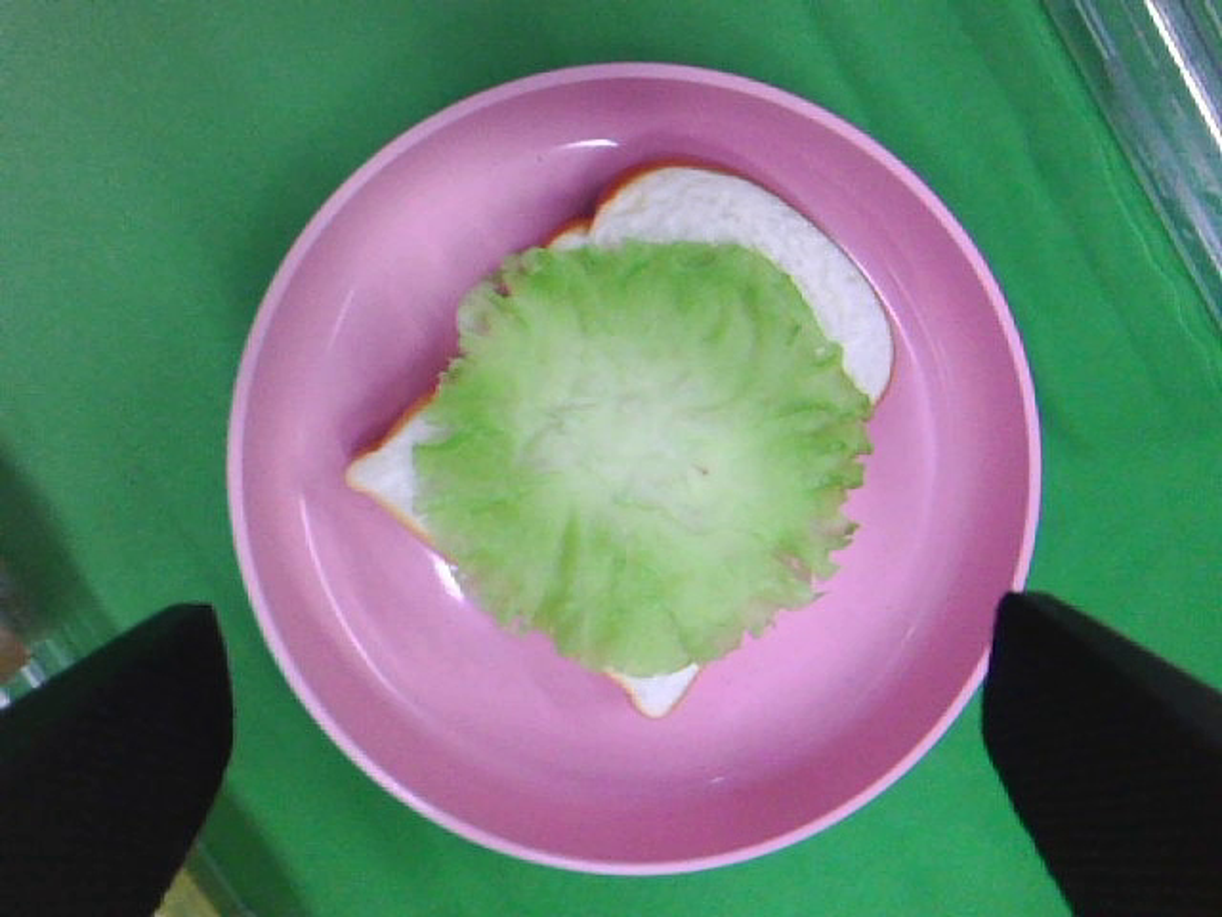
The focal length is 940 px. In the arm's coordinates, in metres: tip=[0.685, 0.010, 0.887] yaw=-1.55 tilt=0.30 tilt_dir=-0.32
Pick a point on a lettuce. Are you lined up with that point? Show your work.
Lettuce: at (640, 449)
Spot straight below the gripper: (548, 501)
Offset right in the picture ≈ 0.024 m
Offset up in the picture ≈ 0.012 m
Picture right, in the arm's axes = (cos(yaw), sin(yaw)) = (cos(-1.55), sin(-1.55)) = (0.021, -1.000)
Picture up, in the arm's axes = (-sin(yaw), cos(yaw)) = (1.000, 0.021)
Move = offset right × picture right + offset up × picture up = 0.024 × (0.021, -1.000) + 0.012 × (1.000, 0.021) = (0.013, -0.024) m
Target = tip + move = (0.685, 0.010) + (0.013, -0.024) = (0.698, -0.014) m
Distance to move = √(0.013² + (-0.024)²) = 0.027 m
Lined up (within 0.02 m)? 0.027 ≥ 0.02, so no
